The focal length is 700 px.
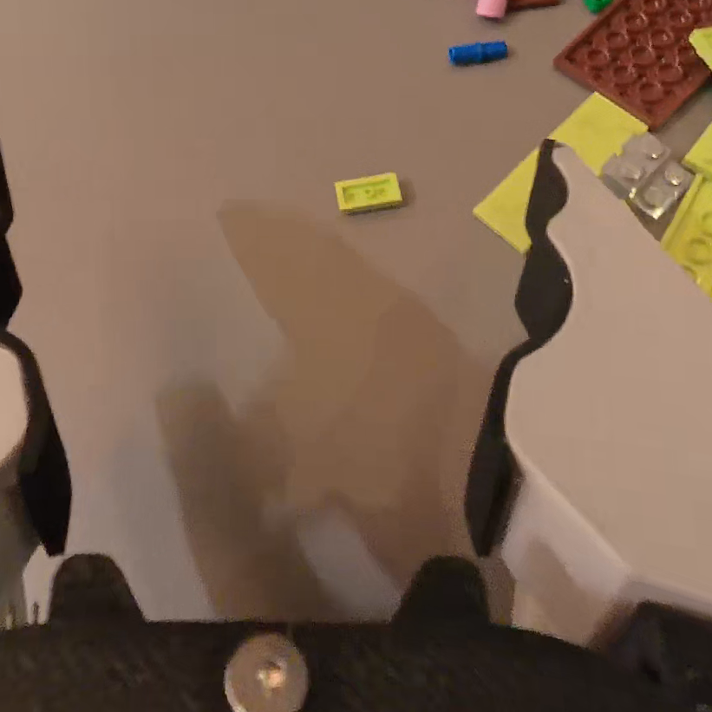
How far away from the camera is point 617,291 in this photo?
97 mm

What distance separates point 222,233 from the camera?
0.18 meters

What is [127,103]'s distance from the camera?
19.0 cm

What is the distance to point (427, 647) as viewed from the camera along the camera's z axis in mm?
59

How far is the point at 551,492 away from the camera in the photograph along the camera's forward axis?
7.4 centimetres

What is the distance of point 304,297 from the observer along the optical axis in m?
0.18

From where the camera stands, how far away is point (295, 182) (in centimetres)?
18.3

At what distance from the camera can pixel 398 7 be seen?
0.19 metres
